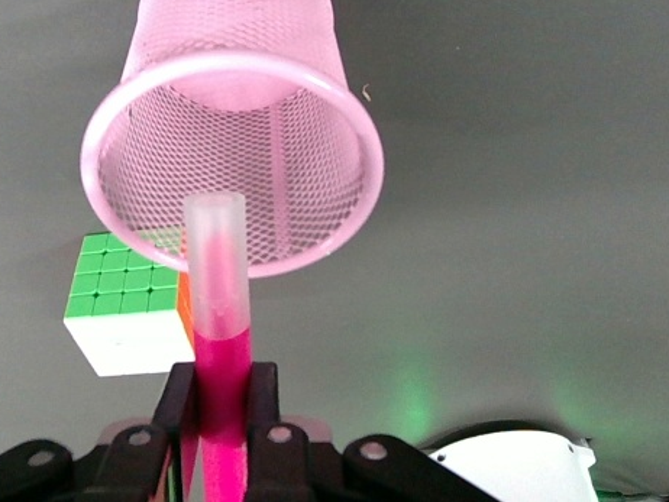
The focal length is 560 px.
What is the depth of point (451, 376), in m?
0.453
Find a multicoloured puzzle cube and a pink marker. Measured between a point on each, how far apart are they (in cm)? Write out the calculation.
Multicoloured puzzle cube: at (129, 310), depth ~ 28.4 cm
Pink marker: at (216, 216), depth ~ 12.8 cm
Difference across the image ~ 7.5 cm
Depth difference = 28.4 - 12.8 = 15.6 cm
Total distance = sqrt(difference across the image**2 + depth difference**2) = sqrt(7.5**2 + 15.6**2) = 17.3 cm
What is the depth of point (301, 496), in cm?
9.1
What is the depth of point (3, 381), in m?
0.447
